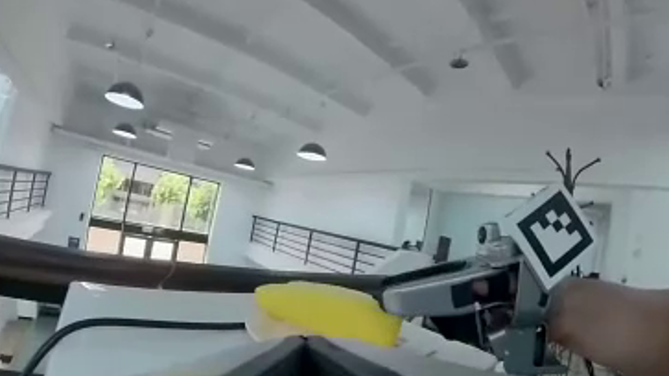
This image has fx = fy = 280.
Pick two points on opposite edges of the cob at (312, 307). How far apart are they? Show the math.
Actual span ≈ 16.2 cm
Endpoints: (254, 296), (401, 324)
Apparent span = sqrt((401 - 254)^2 + (324 - 296)^2) = 150 px
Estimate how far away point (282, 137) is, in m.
6.500
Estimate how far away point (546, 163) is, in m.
3.287
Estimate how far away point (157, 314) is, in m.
0.251
